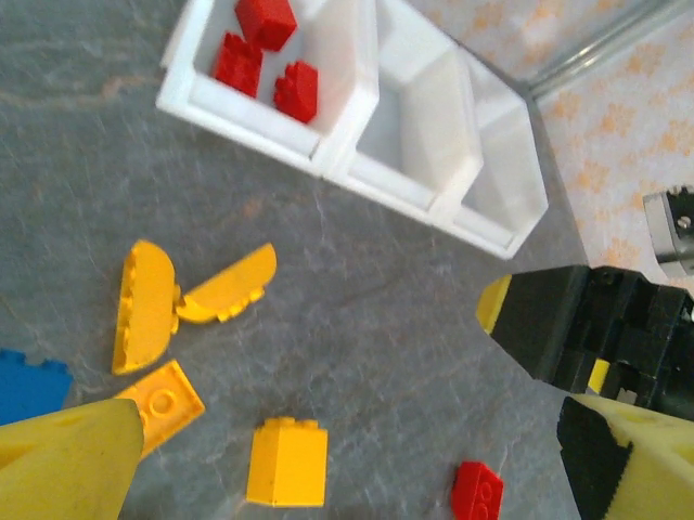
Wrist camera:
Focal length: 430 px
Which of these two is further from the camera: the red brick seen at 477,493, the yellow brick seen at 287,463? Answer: red brick
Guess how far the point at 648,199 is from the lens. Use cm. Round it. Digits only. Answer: 23
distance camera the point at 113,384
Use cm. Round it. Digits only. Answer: 21
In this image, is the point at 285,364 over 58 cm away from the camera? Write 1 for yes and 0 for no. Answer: 0
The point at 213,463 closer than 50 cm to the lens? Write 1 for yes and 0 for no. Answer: 1
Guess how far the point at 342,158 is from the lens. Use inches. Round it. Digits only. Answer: 12
